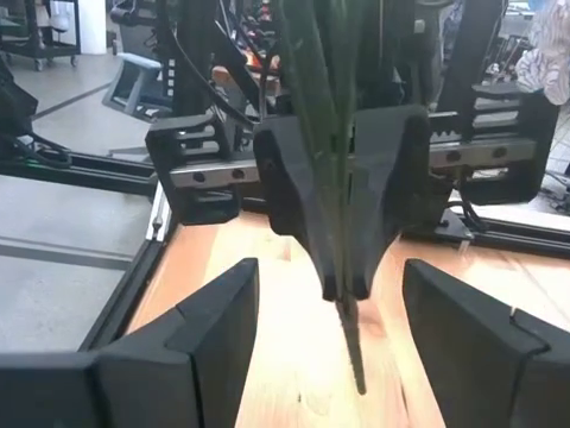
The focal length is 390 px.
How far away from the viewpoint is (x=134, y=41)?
1.92 metres

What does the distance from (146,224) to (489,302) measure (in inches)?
17.65

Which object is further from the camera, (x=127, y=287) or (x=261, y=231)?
(x=261, y=231)

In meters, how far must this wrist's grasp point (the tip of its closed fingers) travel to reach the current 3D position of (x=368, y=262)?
0.02

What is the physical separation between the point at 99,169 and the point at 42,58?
14.941 feet

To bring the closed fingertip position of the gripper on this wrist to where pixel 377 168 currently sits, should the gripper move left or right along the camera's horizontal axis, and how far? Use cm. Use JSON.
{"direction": "right", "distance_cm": 2.1}

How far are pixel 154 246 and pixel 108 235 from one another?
5.006 ft

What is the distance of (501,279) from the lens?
1.653 feet

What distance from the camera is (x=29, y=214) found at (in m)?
1.86

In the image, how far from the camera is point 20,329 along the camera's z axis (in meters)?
1.27

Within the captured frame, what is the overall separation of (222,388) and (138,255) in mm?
379

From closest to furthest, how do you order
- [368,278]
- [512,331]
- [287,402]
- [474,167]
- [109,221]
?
[512,331]
[368,278]
[474,167]
[287,402]
[109,221]

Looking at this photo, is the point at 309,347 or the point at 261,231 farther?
the point at 261,231

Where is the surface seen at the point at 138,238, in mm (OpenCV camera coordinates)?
(-170, 28, 453)

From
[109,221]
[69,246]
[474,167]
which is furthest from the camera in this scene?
[109,221]

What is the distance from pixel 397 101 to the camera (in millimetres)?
177

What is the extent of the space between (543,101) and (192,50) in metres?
0.40

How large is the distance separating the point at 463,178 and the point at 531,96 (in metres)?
0.05

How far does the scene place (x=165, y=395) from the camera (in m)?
0.04

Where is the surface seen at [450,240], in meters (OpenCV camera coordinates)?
(0.247, 0.040, 0.562)

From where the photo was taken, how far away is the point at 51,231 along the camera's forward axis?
1.77m

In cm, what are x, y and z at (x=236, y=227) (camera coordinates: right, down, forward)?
(-6.3, 1.8, 51.1)

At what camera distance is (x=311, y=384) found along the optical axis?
31.0 cm

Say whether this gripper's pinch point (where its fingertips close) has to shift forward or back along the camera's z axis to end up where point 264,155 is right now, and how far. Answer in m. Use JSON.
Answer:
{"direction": "forward", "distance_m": 0.057}

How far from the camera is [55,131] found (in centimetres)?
269.6

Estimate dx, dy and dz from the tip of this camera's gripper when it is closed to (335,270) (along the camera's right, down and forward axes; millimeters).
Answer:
(1, -1, 8)

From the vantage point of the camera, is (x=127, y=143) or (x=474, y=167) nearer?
(x=474, y=167)
